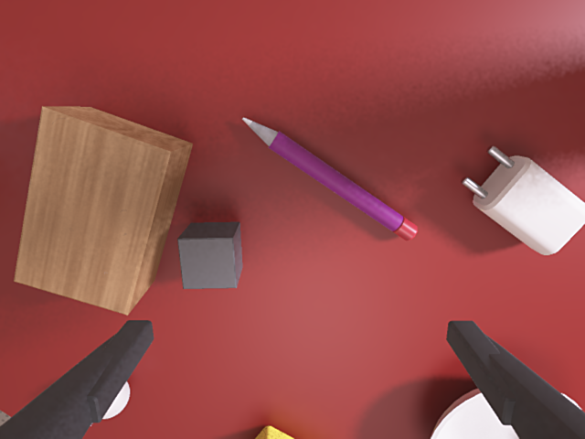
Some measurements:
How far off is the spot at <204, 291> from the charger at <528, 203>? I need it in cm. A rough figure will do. ~18 cm
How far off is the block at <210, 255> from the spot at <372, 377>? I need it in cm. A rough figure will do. ~13 cm
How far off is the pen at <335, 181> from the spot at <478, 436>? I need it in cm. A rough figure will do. ~20 cm
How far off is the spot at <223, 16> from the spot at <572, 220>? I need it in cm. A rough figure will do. ~20 cm
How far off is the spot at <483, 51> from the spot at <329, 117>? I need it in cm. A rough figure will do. ~8 cm
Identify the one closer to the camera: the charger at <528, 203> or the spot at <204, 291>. The charger at <528, 203>
